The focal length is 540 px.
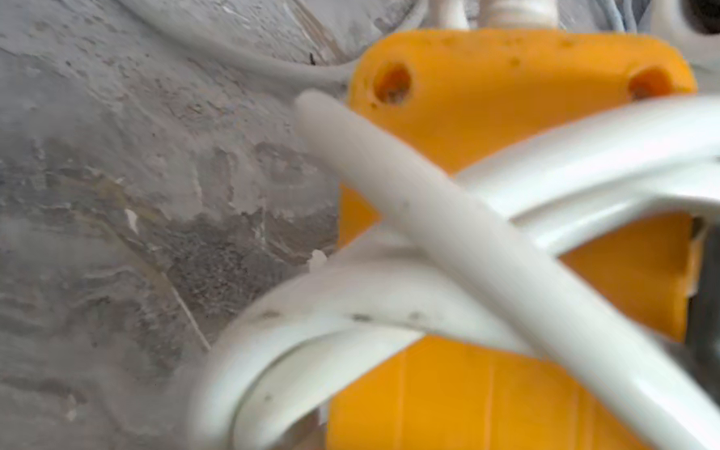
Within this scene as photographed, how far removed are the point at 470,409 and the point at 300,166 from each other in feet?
0.513

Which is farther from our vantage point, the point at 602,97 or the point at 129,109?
the point at 129,109

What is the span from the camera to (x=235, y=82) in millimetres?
206

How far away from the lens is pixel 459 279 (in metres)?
0.055

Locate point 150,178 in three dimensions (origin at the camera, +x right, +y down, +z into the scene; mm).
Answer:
(-62, -12, 176)

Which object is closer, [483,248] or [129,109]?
[483,248]

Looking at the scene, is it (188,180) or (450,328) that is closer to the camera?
(450,328)

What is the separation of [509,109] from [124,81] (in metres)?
0.147

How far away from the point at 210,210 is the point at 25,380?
6.8cm

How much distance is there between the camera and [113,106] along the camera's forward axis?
17.8 cm

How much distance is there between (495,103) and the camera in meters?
0.070

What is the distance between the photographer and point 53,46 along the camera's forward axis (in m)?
0.174

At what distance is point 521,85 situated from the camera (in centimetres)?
6.9

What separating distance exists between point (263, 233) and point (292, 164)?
0.097 ft

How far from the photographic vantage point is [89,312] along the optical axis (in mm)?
154

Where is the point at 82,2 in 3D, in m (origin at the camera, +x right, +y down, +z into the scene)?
(-0.082, -0.061, 0.184)

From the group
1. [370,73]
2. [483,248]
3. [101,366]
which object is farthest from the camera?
[101,366]

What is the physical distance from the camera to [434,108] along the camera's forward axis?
7.1 cm

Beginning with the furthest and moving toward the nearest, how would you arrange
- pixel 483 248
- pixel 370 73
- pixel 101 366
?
1. pixel 101 366
2. pixel 370 73
3. pixel 483 248

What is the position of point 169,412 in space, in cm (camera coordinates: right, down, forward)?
(-5.3, 5.0, 15.5)

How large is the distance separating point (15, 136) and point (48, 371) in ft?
0.195

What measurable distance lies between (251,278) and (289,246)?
1.9 cm

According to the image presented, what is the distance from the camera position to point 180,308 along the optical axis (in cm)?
16.7
